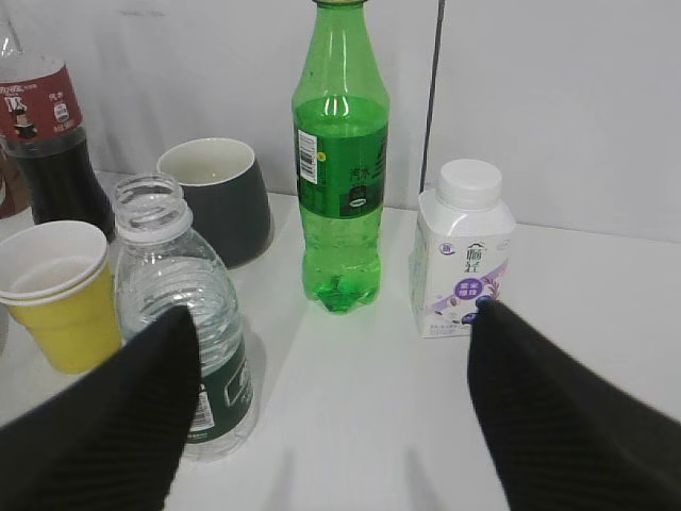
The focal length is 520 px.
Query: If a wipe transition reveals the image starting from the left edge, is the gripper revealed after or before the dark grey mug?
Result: after
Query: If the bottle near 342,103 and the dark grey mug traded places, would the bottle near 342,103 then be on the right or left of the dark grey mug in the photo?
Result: left
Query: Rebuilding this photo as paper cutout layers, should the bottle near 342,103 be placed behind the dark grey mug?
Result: no
